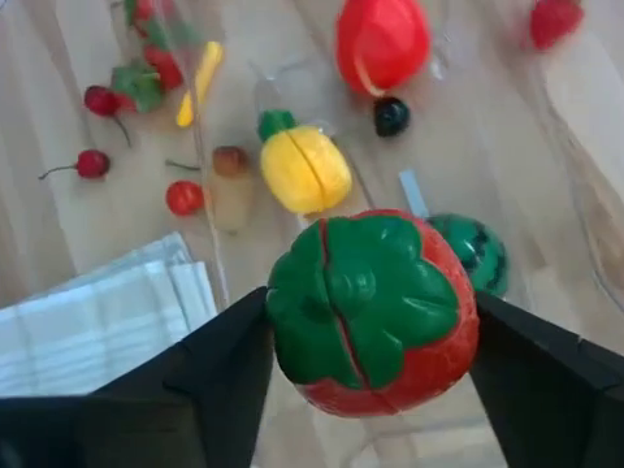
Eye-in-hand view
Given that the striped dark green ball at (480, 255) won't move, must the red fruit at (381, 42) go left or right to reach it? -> Right
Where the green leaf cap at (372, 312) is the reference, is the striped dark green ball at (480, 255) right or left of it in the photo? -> Right
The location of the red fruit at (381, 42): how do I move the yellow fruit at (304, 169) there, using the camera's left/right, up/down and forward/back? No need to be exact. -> Right 4cm, up 7cm, back 0cm
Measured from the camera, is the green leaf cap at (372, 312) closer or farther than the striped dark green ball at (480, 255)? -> Closer
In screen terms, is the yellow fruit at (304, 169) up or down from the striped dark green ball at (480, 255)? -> Up
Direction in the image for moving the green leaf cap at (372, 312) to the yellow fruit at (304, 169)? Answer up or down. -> Up
